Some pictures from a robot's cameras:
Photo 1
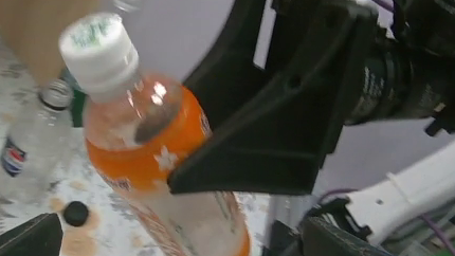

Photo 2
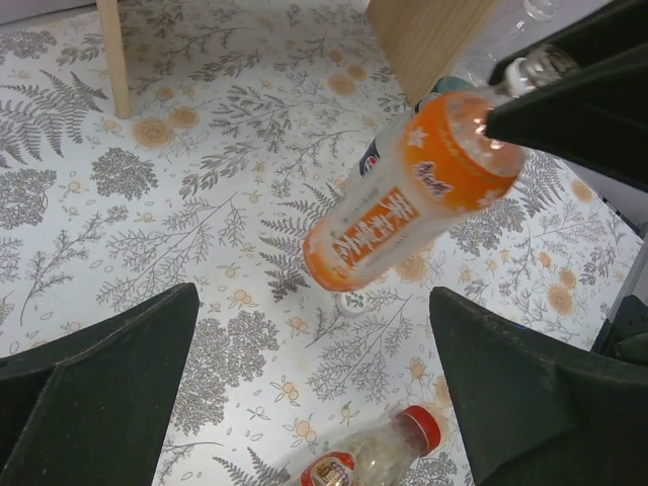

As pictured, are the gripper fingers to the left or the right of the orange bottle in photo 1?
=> right
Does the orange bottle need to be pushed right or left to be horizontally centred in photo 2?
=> left
